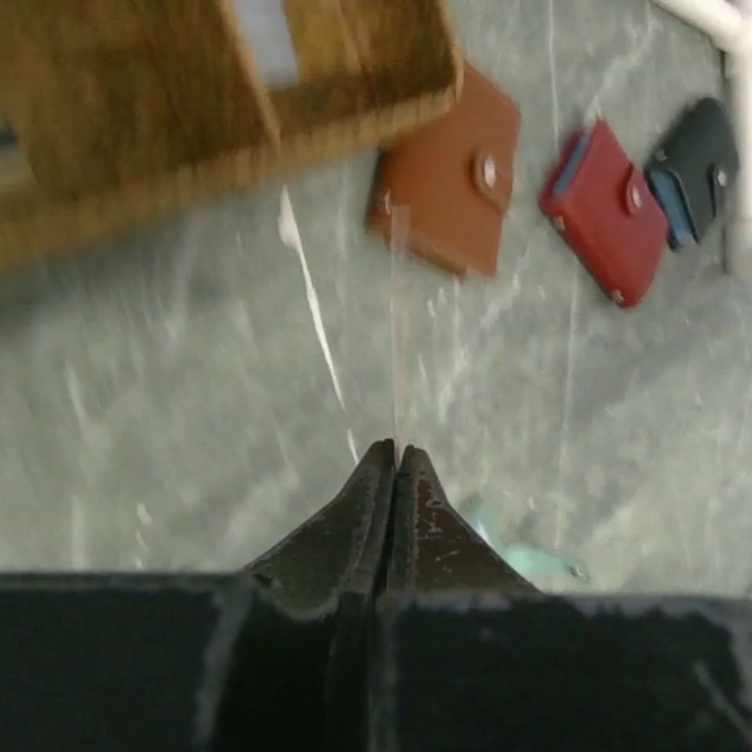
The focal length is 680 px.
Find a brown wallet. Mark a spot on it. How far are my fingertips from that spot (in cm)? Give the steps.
Where the fingertips would meet: pixel (402, 459), depth ≈ 14.9 cm
Brown wallet: pixel (450, 184), depth ≈ 34.1 cm
Forward = object depth − fingertip depth = 34.1 − 14.9 = 19.2 cm
Right of the fingertips ≈ 1.6 cm
Down from the fingertips ≈ -11.6 cm
Total distance = √(forward² + right² + down²) = √(19.2² + 1.6² + (-11.6)²) = 22.5 cm
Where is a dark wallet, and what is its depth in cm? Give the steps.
Location: (696, 149)
Edge pixels: (676, 118), (712, 225)
Apparent size = √((712 − 676)² + (225 − 118)²) = 113 px
Actual size ≈ 8.6 cm
Depth = focal length × actual size ÷ apparent size = 680 × 8.6 ÷ 113 = 51.8 cm
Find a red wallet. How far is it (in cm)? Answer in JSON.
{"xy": [603, 212], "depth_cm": 42.6}
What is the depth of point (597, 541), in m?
0.47
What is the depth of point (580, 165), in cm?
41.1
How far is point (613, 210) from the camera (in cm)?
43.2
